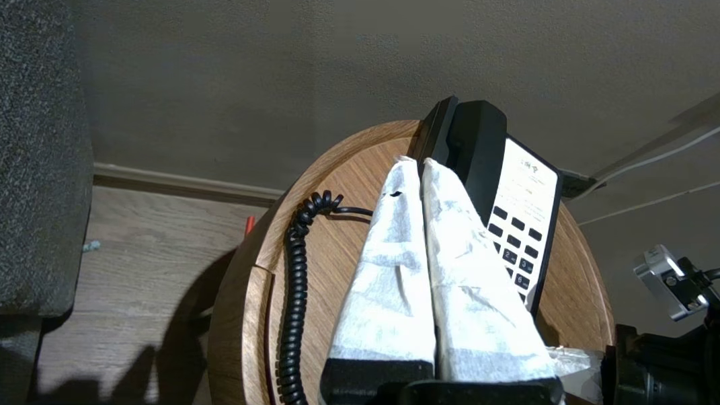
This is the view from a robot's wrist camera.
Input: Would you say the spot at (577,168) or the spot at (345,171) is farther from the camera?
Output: The spot at (577,168)
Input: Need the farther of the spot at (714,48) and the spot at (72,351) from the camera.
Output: The spot at (72,351)
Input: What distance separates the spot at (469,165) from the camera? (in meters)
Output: 0.341 m
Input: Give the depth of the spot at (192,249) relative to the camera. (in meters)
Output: 0.897 m
